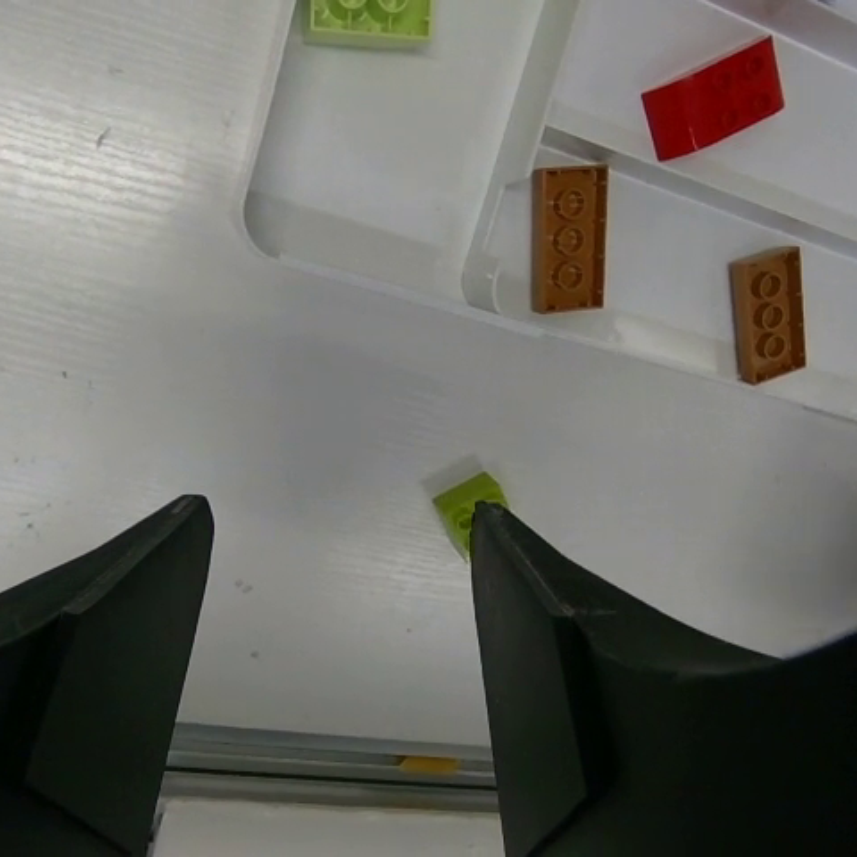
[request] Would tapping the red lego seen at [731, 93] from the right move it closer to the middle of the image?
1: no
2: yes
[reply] 2
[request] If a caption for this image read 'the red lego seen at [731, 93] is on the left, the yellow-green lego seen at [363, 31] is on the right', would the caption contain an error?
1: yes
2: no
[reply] 1
